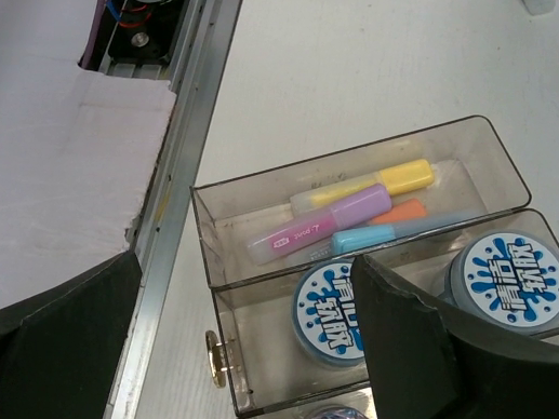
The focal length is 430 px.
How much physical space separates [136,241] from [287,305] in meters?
0.145

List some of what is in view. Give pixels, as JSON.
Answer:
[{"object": "clear tray", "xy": [337, 154]}]

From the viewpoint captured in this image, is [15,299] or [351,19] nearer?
[15,299]

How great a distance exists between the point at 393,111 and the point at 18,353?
0.376 meters

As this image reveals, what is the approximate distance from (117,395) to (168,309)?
7.6 centimetres

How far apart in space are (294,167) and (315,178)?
30 millimetres

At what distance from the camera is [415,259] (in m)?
0.333

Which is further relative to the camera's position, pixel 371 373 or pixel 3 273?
pixel 3 273

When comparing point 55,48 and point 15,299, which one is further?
point 55,48

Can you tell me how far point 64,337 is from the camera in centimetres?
9.1

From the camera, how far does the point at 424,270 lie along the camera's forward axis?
0.336 meters

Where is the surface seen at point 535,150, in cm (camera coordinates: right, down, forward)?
(21.9, -5.0, 36.9)

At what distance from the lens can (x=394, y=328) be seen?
104mm

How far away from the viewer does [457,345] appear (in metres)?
0.075

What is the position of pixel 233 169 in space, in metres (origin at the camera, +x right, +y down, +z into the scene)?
(-0.043, -0.037, 0.388)

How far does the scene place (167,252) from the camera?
366 mm

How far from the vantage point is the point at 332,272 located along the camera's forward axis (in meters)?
0.268

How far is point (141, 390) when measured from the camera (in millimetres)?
319
